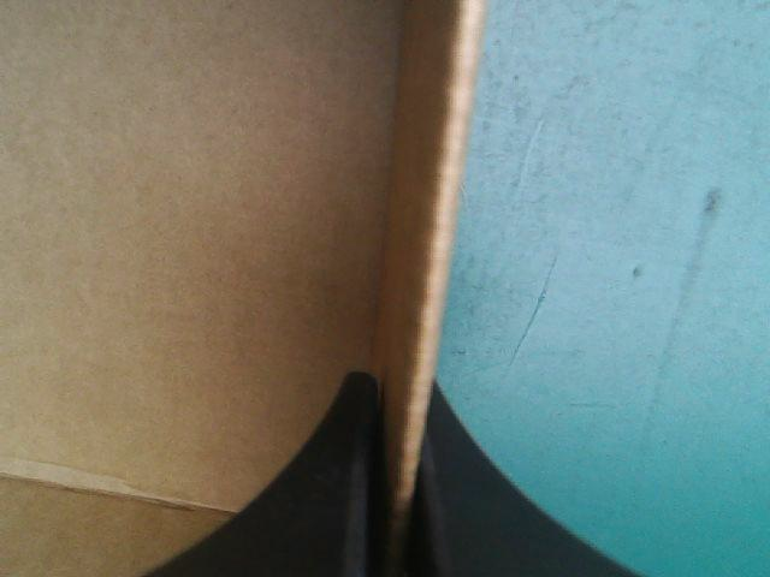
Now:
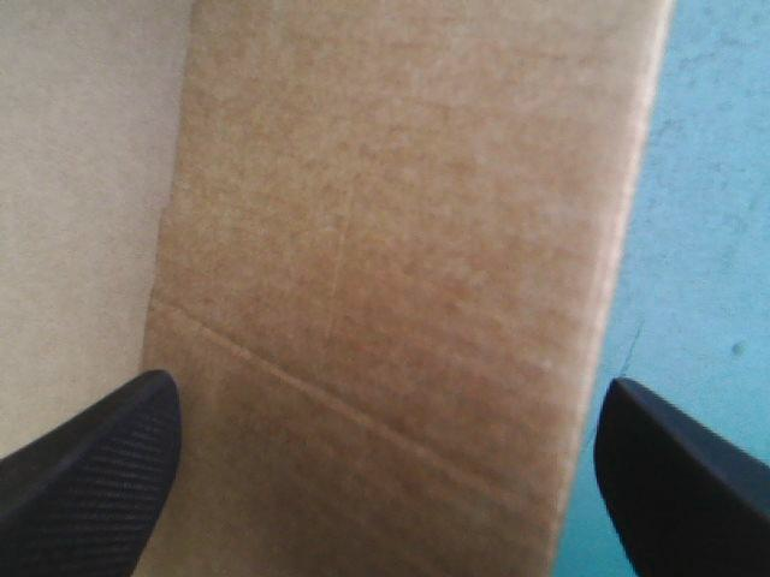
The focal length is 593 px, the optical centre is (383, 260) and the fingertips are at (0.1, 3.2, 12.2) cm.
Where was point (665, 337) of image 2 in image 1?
[577, 264]
